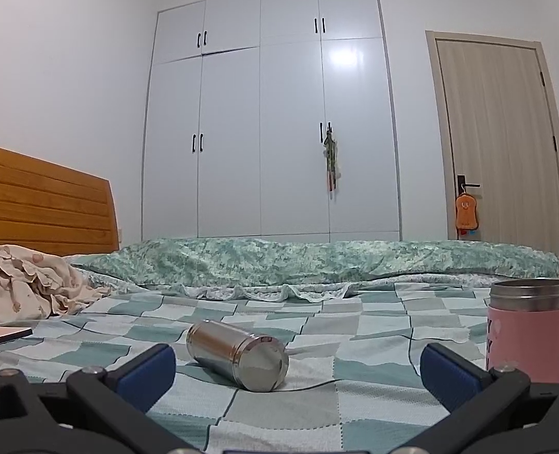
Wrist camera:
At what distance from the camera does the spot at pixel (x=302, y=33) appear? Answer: Approximately 2.54 m
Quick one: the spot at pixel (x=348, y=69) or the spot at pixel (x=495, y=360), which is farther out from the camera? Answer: The spot at pixel (x=348, y=69)
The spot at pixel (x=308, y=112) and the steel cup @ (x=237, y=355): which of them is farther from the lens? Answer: The spot at pixel (x=308, y=112)
